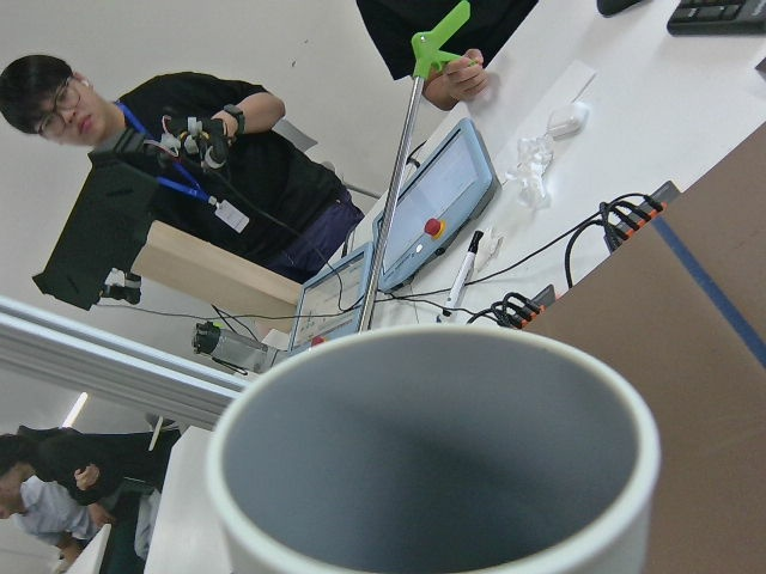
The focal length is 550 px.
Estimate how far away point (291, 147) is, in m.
1.55
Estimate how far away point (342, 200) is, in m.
1.56
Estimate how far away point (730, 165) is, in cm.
44.4
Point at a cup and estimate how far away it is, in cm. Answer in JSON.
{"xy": [411, 449], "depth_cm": 15.8}
